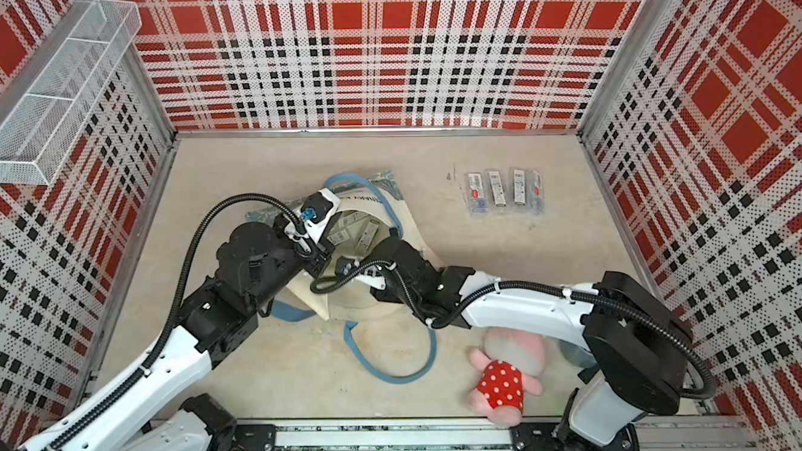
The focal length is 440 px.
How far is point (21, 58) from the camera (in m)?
0.745
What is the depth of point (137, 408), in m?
0.455
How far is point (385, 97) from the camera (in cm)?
122.1
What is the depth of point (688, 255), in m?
0.899
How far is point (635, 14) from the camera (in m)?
1.000
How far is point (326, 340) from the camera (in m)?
0.877
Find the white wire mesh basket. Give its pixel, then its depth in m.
(30, 147), 0.694 m
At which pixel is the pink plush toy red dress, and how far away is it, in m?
(502, 391), 0.749 m
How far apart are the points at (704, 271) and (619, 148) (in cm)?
37.3
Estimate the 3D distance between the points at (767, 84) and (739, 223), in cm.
24.2
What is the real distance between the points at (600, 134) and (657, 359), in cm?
89.6
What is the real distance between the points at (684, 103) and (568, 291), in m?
0.667
